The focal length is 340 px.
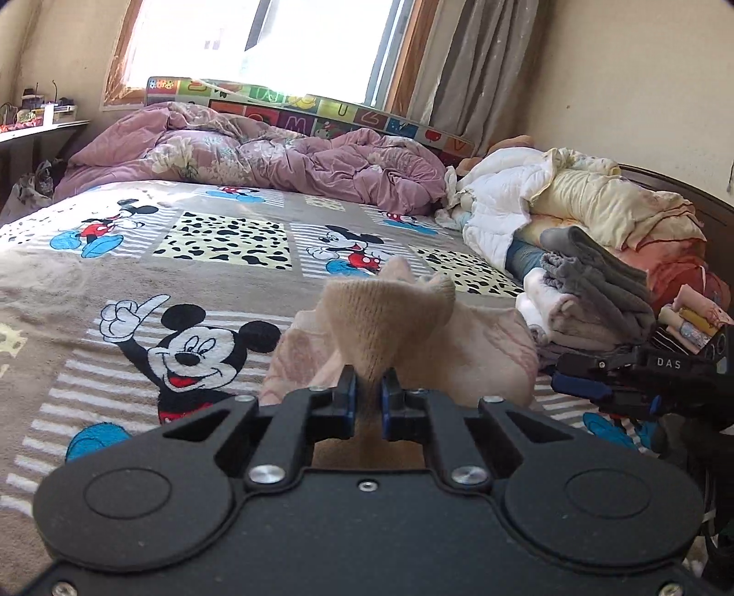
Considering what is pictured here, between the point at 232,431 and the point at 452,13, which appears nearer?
the point at 232,431

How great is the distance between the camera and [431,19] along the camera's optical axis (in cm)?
129.7

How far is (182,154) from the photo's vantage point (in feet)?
3.330

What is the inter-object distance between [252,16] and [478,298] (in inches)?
63.34

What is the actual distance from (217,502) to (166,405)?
0.273m

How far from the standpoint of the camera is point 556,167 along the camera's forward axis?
2.768 ft

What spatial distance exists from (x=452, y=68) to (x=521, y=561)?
1851 millimetres

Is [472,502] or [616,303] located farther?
[616,303]

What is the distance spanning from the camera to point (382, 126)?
58.98 inches

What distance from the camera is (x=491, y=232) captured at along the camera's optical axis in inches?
39.56

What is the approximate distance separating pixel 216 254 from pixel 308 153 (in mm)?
892

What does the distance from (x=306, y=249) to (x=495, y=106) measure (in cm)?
148.9

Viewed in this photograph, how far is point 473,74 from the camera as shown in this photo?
144.2cm

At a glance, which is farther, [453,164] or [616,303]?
[453,164]

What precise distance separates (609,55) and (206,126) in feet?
6.179

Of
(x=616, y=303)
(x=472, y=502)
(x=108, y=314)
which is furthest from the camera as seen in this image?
(x=616, y=303)

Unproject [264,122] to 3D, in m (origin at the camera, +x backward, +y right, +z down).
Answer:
(-1.352, -0.475, -0.781)

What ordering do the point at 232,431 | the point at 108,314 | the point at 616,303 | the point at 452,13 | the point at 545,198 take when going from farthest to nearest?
the point at 452,13, the point at 545,198, the point at 616,303, the point at 108,314, the point at 232,431

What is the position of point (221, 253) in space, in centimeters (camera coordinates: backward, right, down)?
(-58.3, -27.1, -7.6)

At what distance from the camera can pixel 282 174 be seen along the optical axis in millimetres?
1164

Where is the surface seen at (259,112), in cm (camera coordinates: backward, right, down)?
(-131.9, -48.9, -81.7)

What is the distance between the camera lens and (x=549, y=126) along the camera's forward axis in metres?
1.485

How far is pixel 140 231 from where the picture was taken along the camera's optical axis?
0.580 m
